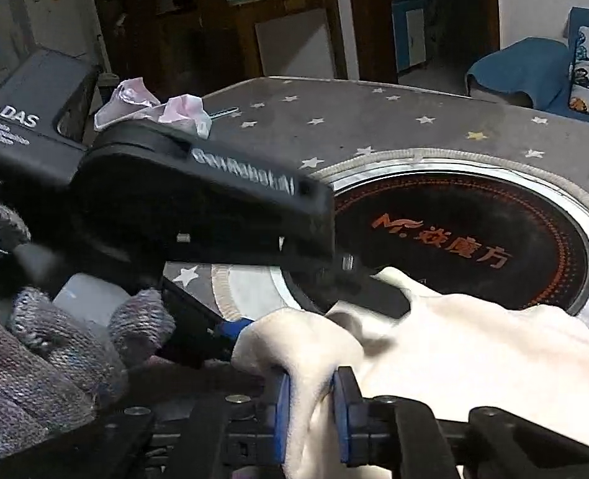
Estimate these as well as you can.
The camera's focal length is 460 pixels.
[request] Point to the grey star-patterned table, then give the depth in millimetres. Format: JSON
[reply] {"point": [434, 117], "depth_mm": 555}
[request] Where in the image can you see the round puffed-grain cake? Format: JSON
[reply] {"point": null}
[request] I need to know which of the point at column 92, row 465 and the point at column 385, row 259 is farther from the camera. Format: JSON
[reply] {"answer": "point at column 385, row 259"}
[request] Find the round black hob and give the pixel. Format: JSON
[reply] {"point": [465, 235]}
